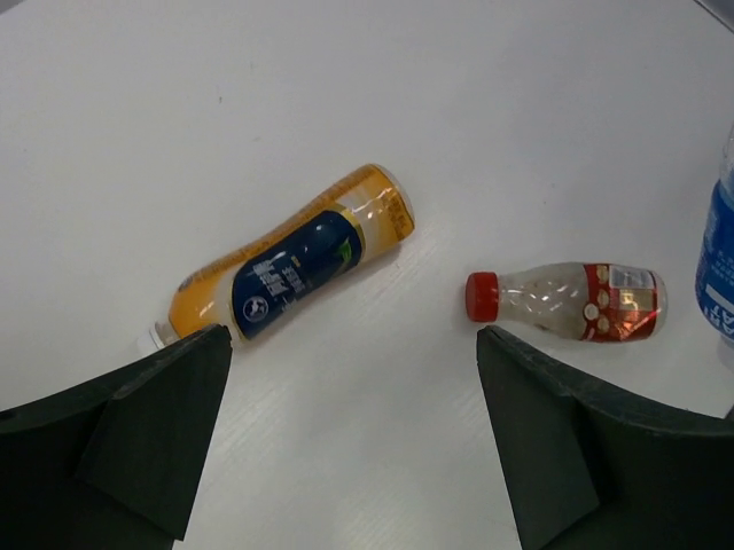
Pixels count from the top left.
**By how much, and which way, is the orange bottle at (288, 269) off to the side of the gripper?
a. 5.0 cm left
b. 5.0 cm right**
a. 5.0 cm left

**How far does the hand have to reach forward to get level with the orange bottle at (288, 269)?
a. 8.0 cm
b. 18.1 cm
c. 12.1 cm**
c. 12.1 cm

